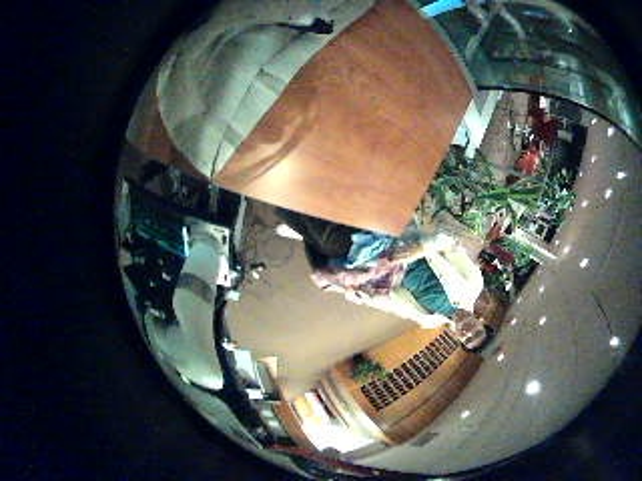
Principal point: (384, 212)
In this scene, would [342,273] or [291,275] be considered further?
[291,275]

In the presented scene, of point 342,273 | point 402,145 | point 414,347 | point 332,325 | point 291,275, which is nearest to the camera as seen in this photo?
point 402,145

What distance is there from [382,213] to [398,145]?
18.6 cm

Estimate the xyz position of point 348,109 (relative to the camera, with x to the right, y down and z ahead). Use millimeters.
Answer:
(-73, -201, 255)

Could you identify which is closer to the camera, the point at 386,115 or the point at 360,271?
the point at 386,115

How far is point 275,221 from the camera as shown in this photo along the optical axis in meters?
0.920

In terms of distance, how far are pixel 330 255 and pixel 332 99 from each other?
22.53 inches

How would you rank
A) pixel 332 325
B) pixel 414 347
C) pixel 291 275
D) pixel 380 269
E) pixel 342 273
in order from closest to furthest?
pixel 342 273 < pixel 380 269 < pixel 291 275 < pixel 332 325 < pixel 414 347

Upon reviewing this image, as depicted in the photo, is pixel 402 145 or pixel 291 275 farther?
pixel 291 275

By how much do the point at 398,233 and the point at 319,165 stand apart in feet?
1.060

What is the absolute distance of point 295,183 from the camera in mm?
262

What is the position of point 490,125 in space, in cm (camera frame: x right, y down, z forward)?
(181.6, -149.5, 202.5)

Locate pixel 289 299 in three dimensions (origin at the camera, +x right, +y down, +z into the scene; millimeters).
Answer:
(-997, 920, 1268)

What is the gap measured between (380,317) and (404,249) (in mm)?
2706

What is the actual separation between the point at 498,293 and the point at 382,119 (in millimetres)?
7912

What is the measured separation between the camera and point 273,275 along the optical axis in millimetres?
1071

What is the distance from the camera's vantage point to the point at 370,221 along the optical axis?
40.8 cm

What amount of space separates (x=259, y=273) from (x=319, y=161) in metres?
1.330

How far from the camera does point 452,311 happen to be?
0.724m

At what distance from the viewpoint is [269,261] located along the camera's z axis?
100.5 centimetres

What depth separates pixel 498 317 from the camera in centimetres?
420.7

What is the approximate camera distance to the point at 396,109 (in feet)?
1.010

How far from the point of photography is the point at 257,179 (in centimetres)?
21.7
